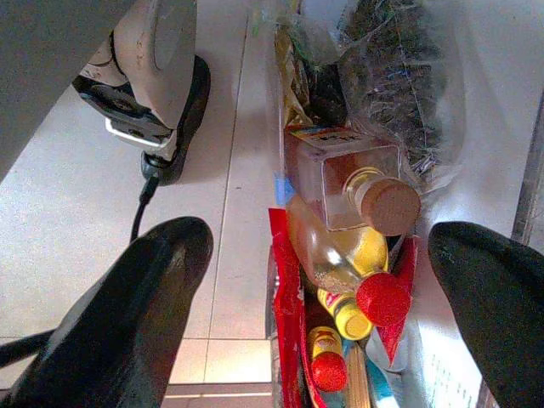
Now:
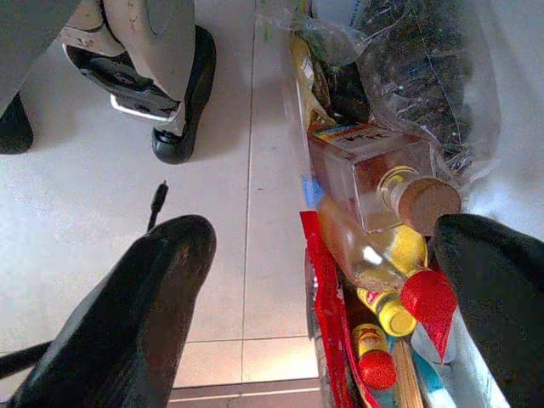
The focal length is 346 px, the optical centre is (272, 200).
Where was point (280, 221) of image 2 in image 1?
[254, 222]
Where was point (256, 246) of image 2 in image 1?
[227, 246]
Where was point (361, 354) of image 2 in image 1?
[314, 356]
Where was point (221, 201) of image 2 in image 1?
[195, 197]
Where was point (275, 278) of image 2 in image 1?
[245, 279]
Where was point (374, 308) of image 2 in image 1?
[332, 311]
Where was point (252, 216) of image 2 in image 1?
[226, 214]
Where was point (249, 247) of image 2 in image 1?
[220, 246]
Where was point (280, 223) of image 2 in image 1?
[253, 223]
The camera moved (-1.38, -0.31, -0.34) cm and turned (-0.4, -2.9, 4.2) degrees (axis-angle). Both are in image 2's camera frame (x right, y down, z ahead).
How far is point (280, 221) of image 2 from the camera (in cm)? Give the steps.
Same point in image 1: (254, 222)
Lens distortion: small
With the camera's turn undone = (254, 222) rotated by (0.4, 2.9, -4.2) degrees = (273, 220)
Parallax in x = 273 − 280 = -7 px, too small to triangulate
Estimated depth ≈ 65.8 cm
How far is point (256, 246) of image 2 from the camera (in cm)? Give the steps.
Same point in image 1: (227, 246)
Lens distortion: small
With the camera's turn undone = (227, 246) rotated by (0.4, 2.9, -4.2) degrees = (248, 246)
Parallax in x = 248 − 256 = -8 px, too small to triangulate
Estimated depth ≈ 67.1 cm
